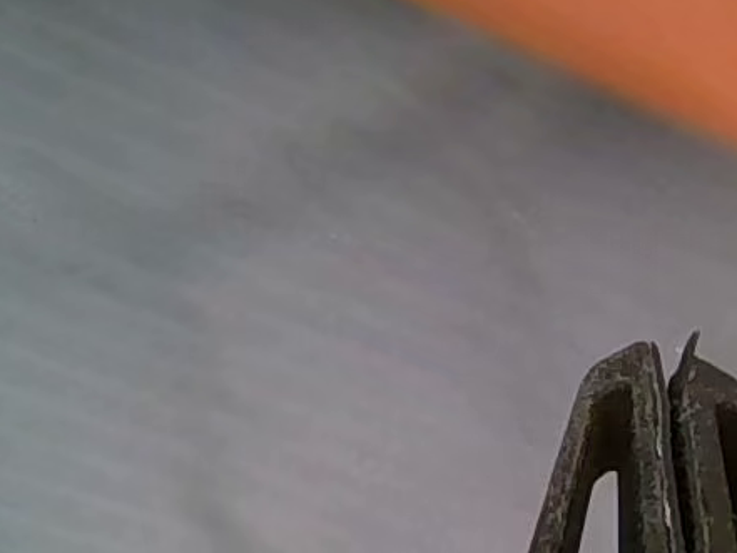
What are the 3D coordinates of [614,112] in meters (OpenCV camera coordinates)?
(0.049, -0.032, 0.218)

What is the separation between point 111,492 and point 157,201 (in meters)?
0.054

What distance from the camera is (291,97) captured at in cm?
21.2

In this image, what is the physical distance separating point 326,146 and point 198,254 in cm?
3.1

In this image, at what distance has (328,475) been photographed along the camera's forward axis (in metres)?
0.214

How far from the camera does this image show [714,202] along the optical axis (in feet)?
0.723

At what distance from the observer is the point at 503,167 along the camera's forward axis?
0.217 metres

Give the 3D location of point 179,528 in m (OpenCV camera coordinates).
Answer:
(-0.035, 0.048, 0.212)

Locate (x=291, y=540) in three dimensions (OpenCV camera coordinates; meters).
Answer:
(-0.015, 0.052, 0.215)

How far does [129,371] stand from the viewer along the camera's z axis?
0.687ft

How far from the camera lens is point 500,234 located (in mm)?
217

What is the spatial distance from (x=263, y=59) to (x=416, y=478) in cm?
8.4

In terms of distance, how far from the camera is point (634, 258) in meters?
0.219

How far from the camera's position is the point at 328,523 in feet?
0.706

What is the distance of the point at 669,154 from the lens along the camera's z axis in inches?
8.64

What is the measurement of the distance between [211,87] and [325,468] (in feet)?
0.240

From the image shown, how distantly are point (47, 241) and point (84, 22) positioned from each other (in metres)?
0.038

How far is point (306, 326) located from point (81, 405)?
4.3 centimetres
